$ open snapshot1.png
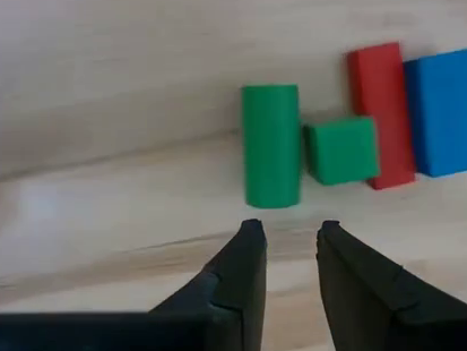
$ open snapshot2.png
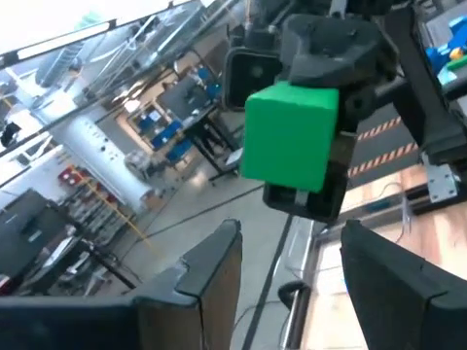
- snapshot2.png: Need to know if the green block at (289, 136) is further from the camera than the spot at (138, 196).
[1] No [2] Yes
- [1]
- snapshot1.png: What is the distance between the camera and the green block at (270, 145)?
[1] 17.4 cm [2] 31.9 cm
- [1]
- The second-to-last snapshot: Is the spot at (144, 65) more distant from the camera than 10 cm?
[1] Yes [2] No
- [1]
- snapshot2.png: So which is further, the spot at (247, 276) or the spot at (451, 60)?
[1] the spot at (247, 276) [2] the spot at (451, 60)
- [1]
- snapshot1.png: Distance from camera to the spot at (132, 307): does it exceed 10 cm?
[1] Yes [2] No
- [1]
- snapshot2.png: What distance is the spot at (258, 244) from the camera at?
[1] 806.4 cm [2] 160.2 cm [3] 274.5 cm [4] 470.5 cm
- [3]
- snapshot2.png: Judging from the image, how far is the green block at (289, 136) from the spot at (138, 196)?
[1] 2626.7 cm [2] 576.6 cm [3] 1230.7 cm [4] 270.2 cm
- [2]
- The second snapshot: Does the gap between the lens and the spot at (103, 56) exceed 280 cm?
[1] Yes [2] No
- [1]
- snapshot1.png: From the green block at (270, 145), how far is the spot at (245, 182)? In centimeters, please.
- 2.4 cm
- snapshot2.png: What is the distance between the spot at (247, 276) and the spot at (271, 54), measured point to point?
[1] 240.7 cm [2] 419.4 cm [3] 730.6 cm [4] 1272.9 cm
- [1]
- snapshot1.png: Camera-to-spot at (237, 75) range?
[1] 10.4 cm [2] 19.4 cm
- [2]
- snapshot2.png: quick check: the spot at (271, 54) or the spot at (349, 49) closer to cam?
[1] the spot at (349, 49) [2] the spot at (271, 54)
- [1]
